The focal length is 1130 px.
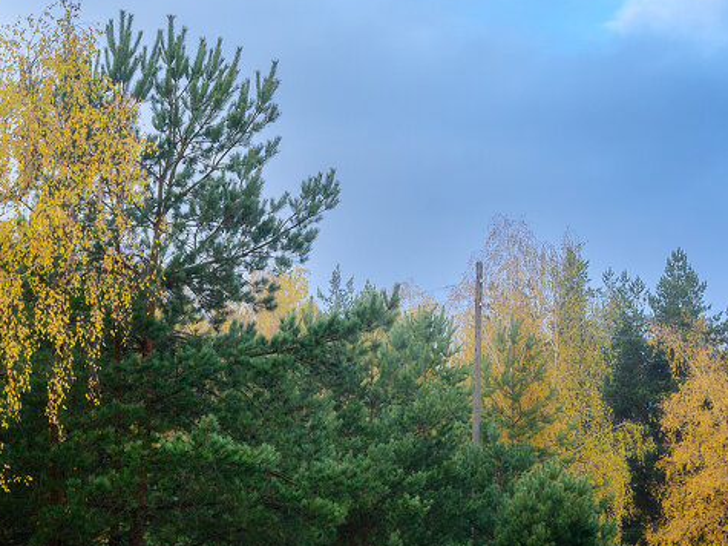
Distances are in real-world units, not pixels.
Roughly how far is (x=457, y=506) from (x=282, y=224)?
9870mm

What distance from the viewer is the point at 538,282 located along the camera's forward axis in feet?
146

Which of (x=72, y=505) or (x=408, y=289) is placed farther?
(x=408, y=289)

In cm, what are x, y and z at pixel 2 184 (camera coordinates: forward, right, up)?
(1413, -462, 116)

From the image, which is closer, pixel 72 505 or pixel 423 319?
pixel 72 505

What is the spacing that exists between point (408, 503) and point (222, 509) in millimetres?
5765

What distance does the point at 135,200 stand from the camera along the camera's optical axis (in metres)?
16.2

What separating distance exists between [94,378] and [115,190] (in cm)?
303

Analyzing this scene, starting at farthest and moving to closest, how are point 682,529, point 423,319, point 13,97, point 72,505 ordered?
point 682,529, point 423,319, point 72,505, point 13,97

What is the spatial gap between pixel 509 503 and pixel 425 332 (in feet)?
24.8

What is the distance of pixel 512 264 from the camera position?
44351 millimetres

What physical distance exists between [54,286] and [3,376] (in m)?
3.36

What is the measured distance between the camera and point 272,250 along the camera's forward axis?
1980 centimetres

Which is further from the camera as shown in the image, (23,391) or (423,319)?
(423,319)

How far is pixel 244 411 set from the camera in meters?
19.7

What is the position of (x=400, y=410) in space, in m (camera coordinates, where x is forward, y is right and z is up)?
(25.94, 0.79, -3.11)

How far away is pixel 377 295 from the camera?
20682 millimetres

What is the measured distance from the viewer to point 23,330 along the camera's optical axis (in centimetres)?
1447

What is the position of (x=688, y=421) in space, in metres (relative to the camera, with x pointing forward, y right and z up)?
(39.33, 10.45, -4.94)

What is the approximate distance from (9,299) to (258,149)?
6.84 m

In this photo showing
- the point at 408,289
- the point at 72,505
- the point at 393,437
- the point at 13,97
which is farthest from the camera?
the point at 408,289

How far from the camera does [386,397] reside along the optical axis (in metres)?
28.0

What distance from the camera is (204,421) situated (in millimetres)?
18100
